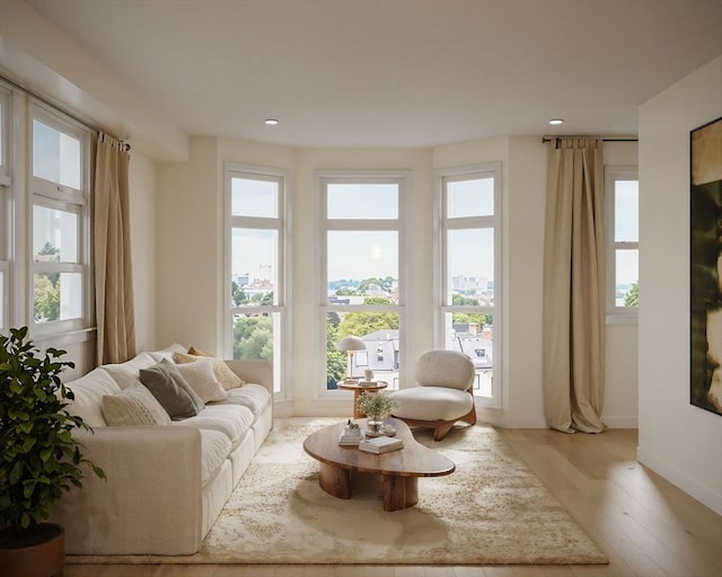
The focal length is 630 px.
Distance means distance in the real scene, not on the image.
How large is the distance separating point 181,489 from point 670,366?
3304 mm

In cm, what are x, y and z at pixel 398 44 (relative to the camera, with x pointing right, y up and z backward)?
(22, 141, -368)

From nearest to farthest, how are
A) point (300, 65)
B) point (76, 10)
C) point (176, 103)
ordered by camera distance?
1. point (76, 10)
2. point (300, 65)
3. point (176, 103)

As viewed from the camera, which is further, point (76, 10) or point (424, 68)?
point (424, 68)

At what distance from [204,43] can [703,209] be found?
3170 millimetres

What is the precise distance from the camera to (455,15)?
10.7 ft

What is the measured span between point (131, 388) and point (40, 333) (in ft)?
2.36

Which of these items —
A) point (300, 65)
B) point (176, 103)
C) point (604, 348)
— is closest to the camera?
point (300, 65)

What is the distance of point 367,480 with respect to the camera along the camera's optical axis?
432 cm

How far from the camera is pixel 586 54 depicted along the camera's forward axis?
3838 mm

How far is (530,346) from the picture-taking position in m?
6.06

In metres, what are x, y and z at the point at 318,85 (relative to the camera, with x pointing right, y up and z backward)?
(-0.30, 1.42, -4.43)

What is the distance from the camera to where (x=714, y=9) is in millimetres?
3193

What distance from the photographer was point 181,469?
10.2 feet

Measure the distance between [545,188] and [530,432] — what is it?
2.30m

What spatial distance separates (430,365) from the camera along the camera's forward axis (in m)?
6.09

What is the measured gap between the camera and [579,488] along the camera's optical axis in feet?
13.9

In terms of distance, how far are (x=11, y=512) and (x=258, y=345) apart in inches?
146

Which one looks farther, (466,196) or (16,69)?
(466,196)

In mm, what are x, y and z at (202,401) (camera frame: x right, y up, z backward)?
(-1175, -840, -4703)

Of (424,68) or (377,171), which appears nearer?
(424,68)

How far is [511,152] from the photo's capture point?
19.9 ft

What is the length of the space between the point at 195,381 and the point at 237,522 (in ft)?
4.92
